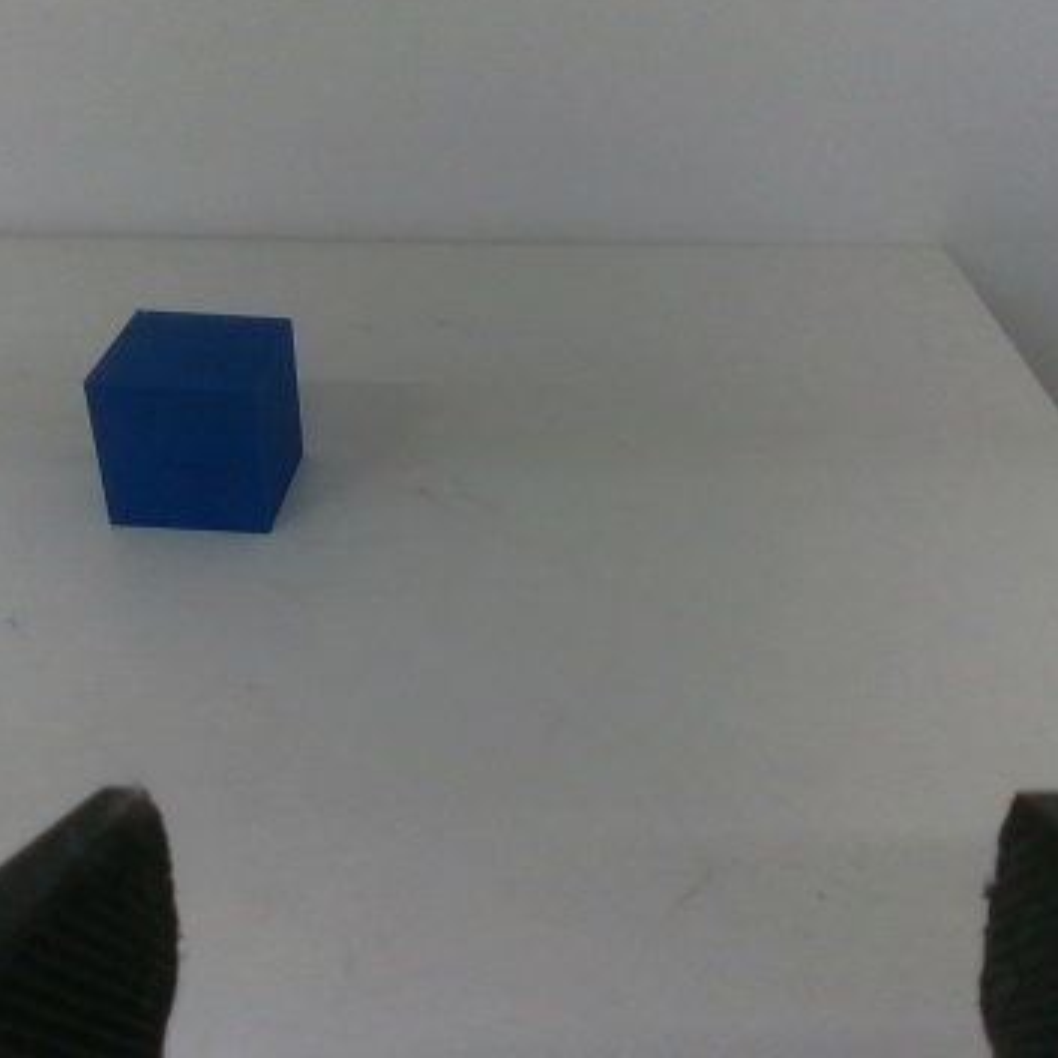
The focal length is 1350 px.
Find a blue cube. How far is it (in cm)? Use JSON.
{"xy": [193, 379], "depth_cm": 40.3}
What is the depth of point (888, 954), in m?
0.30
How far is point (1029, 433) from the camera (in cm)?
49.8
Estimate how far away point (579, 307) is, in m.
0.58
